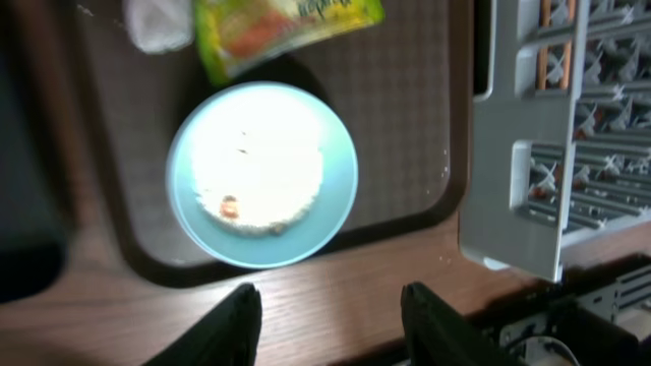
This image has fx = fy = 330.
**Question:** Not the length, the width: how wide is the light blue bowl in inches?
**Answer:** roughly 4.8 inches

**Question:** Find the distance between the light blue bowl and the camera. Answer in inches.
**Answer:** roughly 9.3 inches

**Question:** Depth of the dark brown serving tray from the viewer in inches?
**Answer:** roughly 10.8 inches

